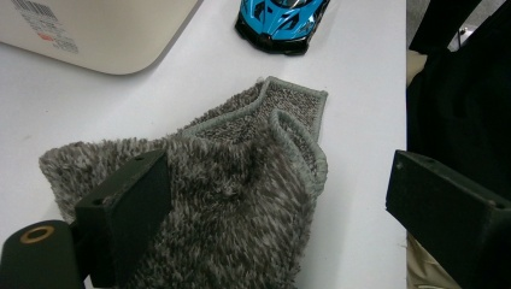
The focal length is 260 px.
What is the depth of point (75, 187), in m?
0.114
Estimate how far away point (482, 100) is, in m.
0.274
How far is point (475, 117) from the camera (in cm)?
26.5
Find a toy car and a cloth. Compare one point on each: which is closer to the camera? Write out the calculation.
Toy car: pixel (281, 21), depth ~ 21.4 cm
Cloth: pixel (241, 181), depth ~ 14.5 cm
Depths: 14.5 < 21.4
Closer to the camera: cloth
